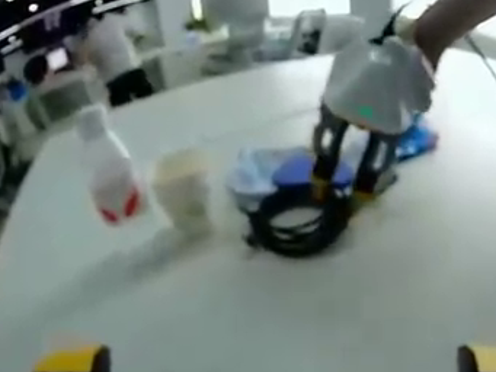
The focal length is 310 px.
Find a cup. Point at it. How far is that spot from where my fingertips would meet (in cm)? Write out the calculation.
Where the fingertips would meet: pixel (274, 342), depth ≈ 12.4 cm
Cup: pixel (178, 180), depth ≈ 29.6 cm
Forward = object depth - fingertip depth = 29.6 - 12.4 = 17.2 cm
Right of the fingertips ≈ -10.0 cm
Down from the fingertips ≈ -9.3 cm
Distance = √(forward² + right² + down²) = √(17.2² + (-10.0)² + (-9.3)²) = 22.0 cm
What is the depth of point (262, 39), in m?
2.58
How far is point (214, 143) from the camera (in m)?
0.56
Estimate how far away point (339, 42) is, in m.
2.14
